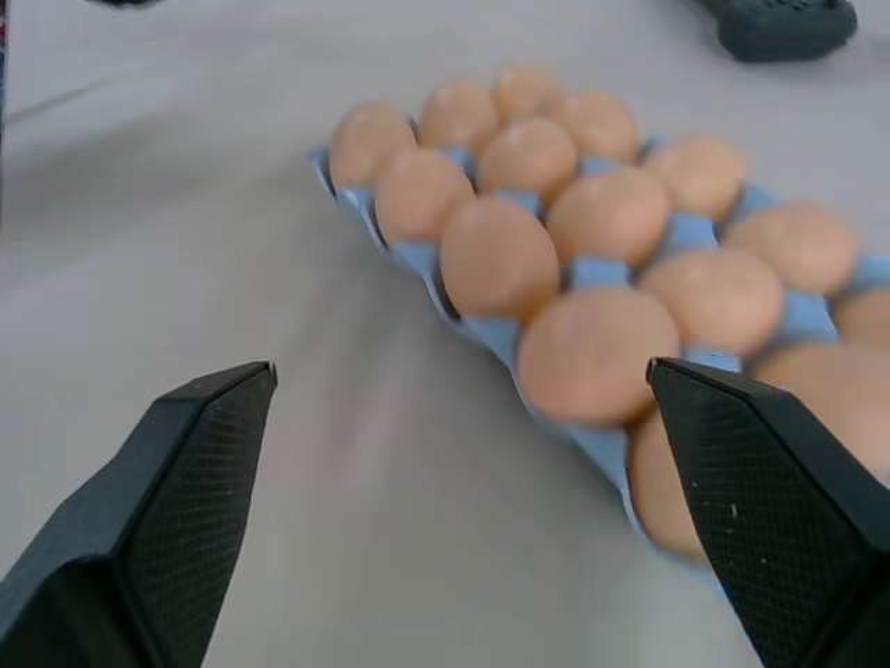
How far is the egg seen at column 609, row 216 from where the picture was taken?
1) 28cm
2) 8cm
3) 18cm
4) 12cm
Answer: 3
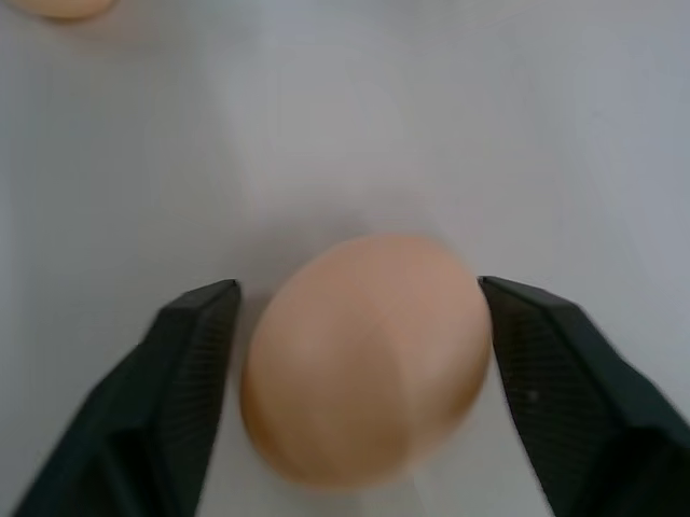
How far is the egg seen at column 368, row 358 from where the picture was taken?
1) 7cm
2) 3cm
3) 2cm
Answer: 1
